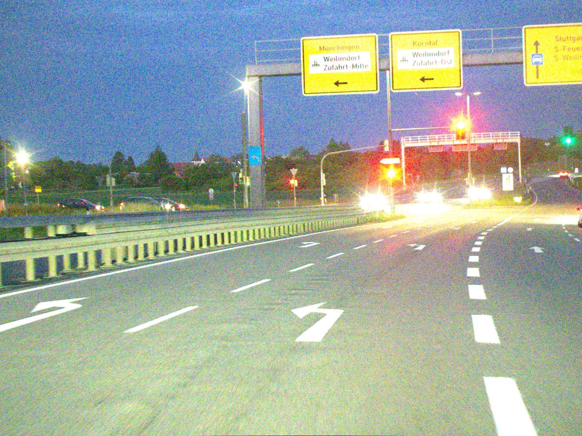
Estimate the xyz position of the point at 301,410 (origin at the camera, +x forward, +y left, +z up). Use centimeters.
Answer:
(916, -8, -140)

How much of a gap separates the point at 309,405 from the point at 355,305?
9.11 meters

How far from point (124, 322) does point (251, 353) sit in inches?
138

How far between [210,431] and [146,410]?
1.09 m

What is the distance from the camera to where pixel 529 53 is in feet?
158

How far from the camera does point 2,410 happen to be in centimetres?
914

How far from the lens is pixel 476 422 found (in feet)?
28.8

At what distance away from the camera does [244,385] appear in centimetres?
1032

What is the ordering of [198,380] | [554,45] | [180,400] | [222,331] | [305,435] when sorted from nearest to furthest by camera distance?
[305,435] → [180,400] → [198,380] → [222,331] → [554,45]

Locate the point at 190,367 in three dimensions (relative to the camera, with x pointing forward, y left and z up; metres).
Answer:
(11.45, 0.92, -1.36)

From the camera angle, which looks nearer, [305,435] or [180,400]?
[305,435]

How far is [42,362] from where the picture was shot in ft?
38.4

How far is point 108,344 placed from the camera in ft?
43.2

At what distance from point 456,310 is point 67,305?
5600 mm

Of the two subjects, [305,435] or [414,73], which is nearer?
[305,435]

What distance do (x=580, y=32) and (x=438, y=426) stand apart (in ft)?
133

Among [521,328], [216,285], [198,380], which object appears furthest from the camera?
[216,285]

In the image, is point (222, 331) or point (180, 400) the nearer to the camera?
point (180, 400)

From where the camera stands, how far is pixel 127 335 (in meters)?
14.0

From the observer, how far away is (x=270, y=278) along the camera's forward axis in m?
25.1

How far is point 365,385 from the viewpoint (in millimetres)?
10435

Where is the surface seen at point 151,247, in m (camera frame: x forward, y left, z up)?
(29.92, 3.34, -0.72)

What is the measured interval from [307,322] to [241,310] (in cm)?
178
